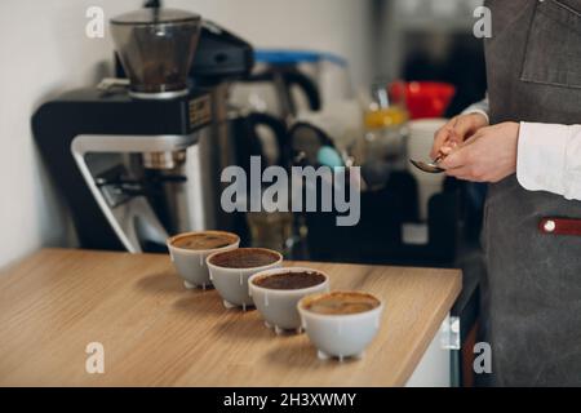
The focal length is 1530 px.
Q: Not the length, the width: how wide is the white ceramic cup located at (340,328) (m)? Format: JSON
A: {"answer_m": 0.08}
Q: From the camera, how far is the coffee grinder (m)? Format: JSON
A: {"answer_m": 2.10}
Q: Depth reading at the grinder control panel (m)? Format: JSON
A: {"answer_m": 2.15}
